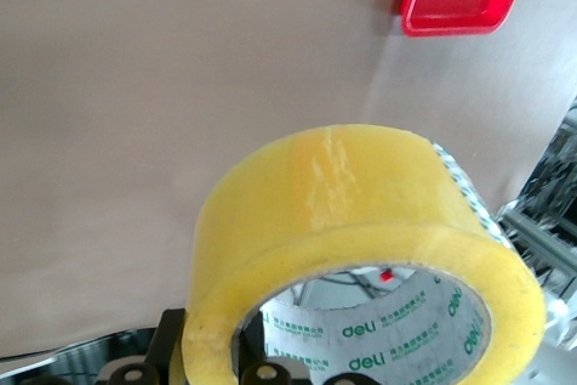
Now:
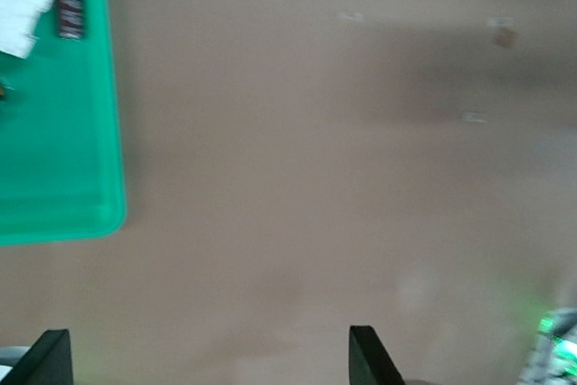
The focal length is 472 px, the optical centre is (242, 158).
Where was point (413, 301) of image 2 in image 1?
[194, 192]
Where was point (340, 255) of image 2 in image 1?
[98, 151]
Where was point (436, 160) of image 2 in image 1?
[200, 34]
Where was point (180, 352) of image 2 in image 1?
out of view
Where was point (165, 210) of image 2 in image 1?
out of view
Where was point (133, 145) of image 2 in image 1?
out of view
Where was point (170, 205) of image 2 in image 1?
out of view
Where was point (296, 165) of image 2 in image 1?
[14, 43]
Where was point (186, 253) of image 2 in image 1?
out of view
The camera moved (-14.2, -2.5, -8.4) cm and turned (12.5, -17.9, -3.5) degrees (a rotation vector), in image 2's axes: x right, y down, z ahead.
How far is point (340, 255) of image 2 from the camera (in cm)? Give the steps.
Match in image 1: (98, 151)
Lens distortion: small
Corrected for the turn = (98, 151) rotated by (-12.5, 17.9, 3.5) degrees = (246, 250)
Disparity in x = 246 - 340 = -94 px
Pixels from centre = 246 - 242 = 4 px
Depth = (focal length * move right - pixels from centre * move ahead) / disparity = (472 * (-14.2) - 4 * (-8.4)) / (-94) = (-6702.4 - (-33.6)) / (-94) = -6668.8 / (-94) = 70.9 cm
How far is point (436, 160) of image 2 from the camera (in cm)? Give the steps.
Match in image 1: (200, 34)
Lens distortion: small
Corrected for the turn = (200, 34) rotated by (-12.5, 17.9, 3.5) degrees = (353, 141)
Disparity in x = 353 - 436 = -83 px
Pixels from centre = 353 - 242 = 111 px
Depth = (focal length * move right - pixels from centre * move ahead) / disparity = (472 * (-14.2) - 111 * (-8.4)) / (-83) = (-6702.4 - (-932.4)) / (-83) = -5770 / (-83) = 69.5 cm
